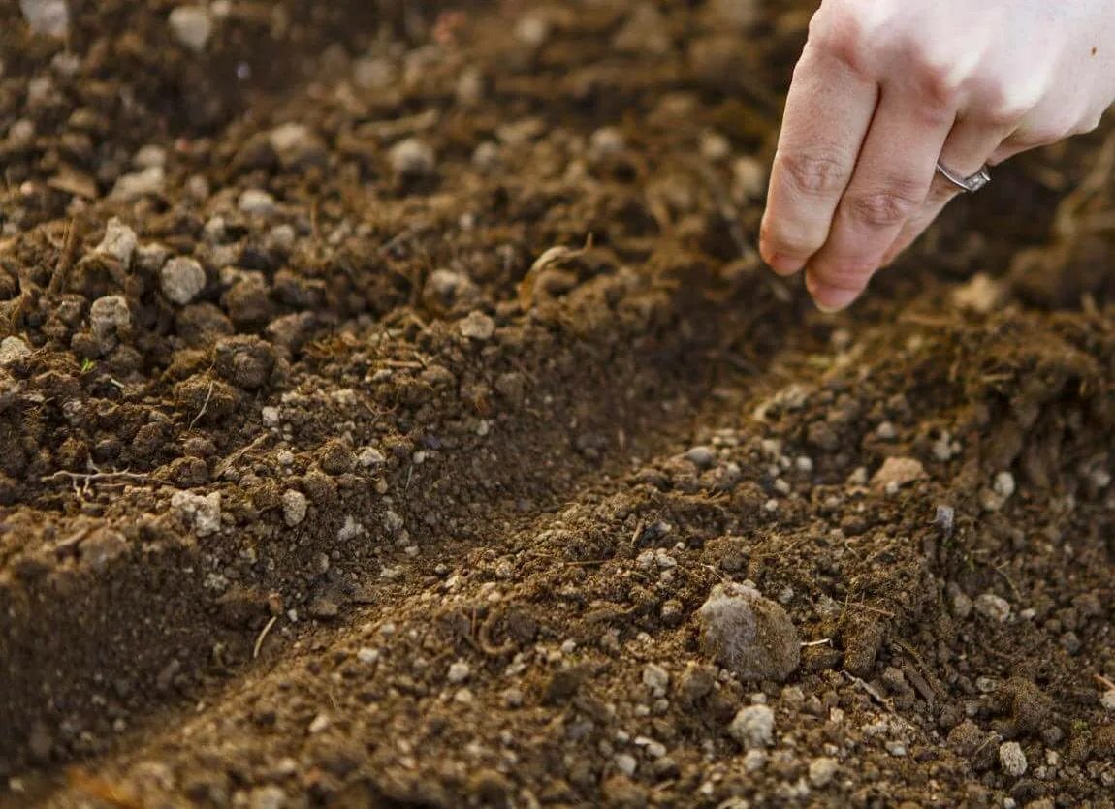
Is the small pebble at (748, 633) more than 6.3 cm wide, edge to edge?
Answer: No.
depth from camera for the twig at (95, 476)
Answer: 37.1 cm.
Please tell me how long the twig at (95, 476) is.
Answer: 2.5 cm.
